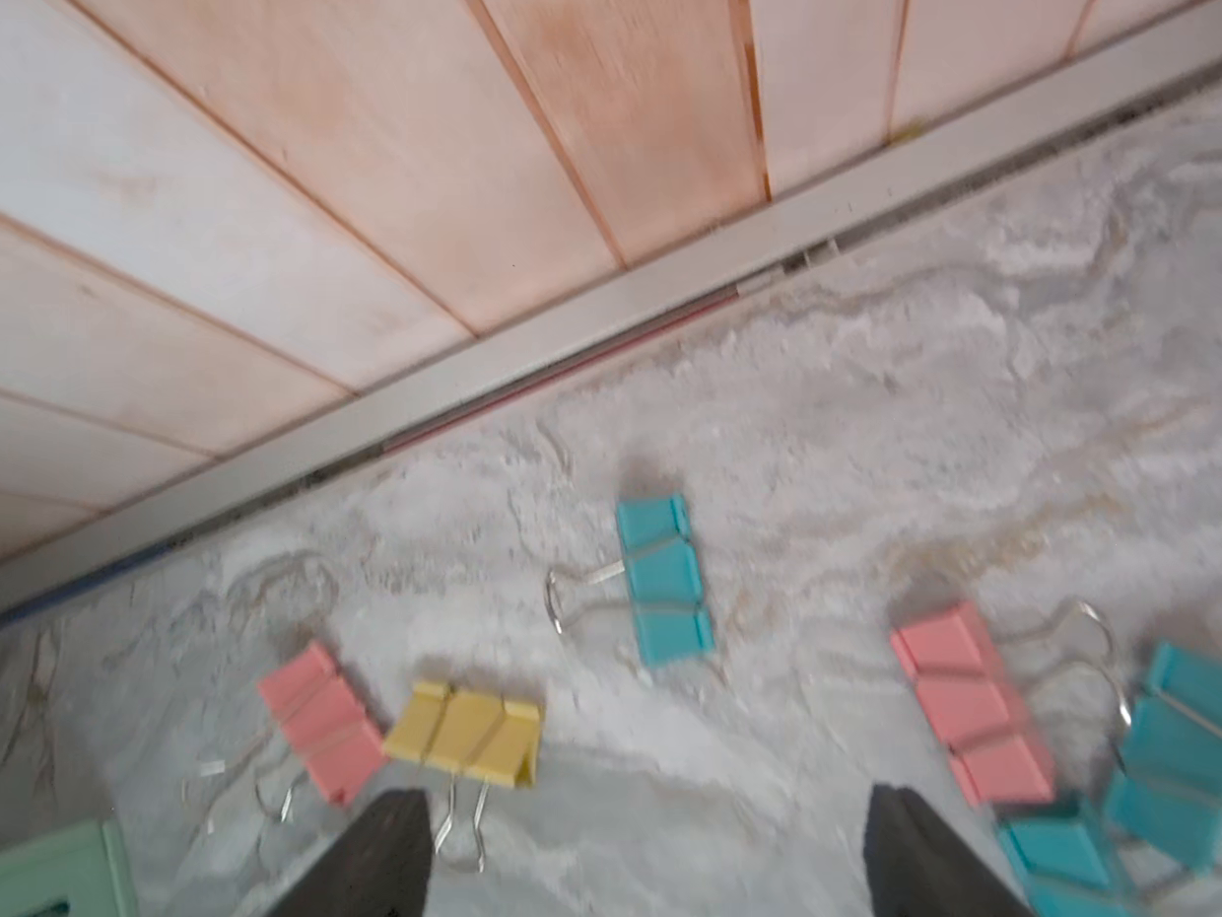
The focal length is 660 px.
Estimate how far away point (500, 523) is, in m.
0.253
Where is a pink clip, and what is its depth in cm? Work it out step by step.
Position in the image: (976, 710)
Opposite edges: (935, 734), (1019, 693)
Apparent size = sqrt((1019 - 935)**2 + (734 - 693)**2) = 93 px
Physical size ~ 2.6 cm
Depth = focal length * physical size / apparent size = 660 * 2.6 / 93 = 18.5 cm
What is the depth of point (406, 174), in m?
0.200
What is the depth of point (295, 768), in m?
0.255
